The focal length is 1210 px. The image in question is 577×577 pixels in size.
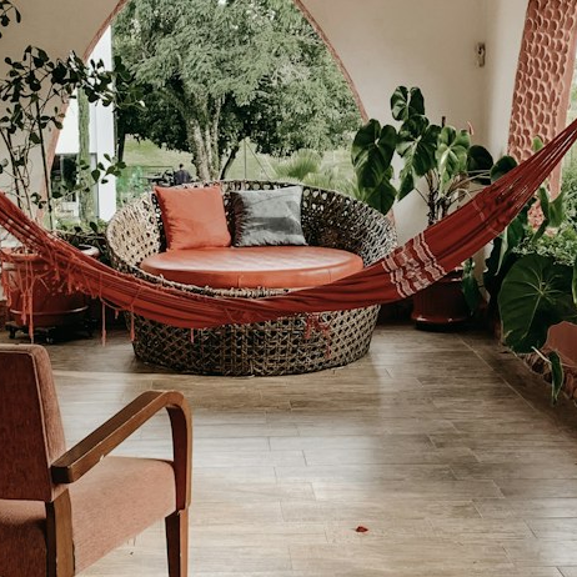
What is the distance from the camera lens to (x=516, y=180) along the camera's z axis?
3.74 m

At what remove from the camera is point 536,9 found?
516 cm

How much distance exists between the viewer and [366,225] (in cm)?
535

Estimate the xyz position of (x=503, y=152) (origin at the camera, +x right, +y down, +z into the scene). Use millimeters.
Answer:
(999, -630, 5683)

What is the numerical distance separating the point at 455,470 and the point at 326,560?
0.82m

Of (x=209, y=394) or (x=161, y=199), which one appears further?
(x=161, y=199)

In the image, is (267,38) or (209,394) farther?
(267,38)

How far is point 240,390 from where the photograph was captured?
15.0 ft

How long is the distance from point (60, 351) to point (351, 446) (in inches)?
73.1

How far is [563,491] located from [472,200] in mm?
943

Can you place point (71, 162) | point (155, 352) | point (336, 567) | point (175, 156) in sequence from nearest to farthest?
point (336, 567) < point (155, 352) < point (71, 162) < point (175, 156)

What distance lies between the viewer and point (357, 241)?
538 cm

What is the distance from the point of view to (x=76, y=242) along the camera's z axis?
221 inches

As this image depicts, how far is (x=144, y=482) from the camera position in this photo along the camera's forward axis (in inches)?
90.2

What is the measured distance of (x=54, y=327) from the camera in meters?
5.43

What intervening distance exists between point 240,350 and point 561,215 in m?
1.42

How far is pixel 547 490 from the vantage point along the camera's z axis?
11.3ft

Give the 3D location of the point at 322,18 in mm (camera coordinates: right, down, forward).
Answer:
(165, -1311, 5881)

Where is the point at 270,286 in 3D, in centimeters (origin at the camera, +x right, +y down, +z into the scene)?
(-7, -1, 478)

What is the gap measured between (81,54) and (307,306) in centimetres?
232

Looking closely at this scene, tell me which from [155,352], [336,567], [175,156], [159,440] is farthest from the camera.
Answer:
[175,156]

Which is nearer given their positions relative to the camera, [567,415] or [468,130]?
[567,415]

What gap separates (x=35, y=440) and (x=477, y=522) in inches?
61.5
